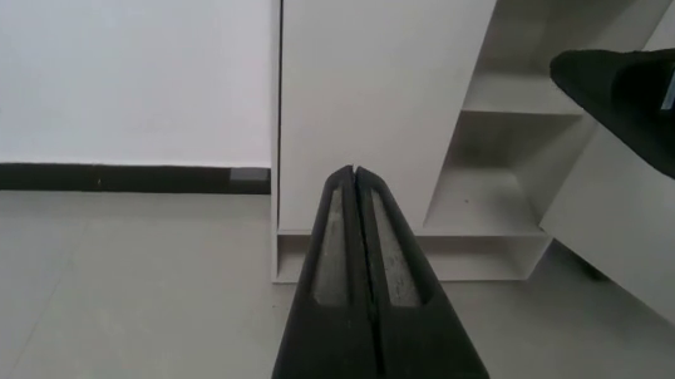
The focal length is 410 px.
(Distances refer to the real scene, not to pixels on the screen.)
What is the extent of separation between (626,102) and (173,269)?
0.589 metres

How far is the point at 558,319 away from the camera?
64.9cm

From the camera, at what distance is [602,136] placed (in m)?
0.500

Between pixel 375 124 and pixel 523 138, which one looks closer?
pixel 375 124

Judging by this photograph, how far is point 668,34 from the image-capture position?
43.1 cm

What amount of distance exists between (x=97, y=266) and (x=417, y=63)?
21.33 inches

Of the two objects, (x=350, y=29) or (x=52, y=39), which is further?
(x=52, y=39)

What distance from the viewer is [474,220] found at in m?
0.620

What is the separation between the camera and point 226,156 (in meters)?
0.705

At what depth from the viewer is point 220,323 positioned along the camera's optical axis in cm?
56.5

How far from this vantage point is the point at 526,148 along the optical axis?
66.4 cm

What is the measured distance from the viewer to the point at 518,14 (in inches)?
24.17

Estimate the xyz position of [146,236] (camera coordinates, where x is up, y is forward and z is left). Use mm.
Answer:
(-77, 655, 314)

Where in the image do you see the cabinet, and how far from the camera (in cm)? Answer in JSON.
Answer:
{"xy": [385, 106], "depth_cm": 45.2}

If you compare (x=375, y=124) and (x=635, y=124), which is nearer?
(x=635, y=124)

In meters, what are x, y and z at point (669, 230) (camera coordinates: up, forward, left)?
(-0.046, 0.470, -0.373)

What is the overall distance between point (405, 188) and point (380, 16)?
21.9 cm

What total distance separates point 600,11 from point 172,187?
687 mm

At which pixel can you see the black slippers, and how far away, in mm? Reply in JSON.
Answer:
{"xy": [648, 93], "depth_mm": 302}
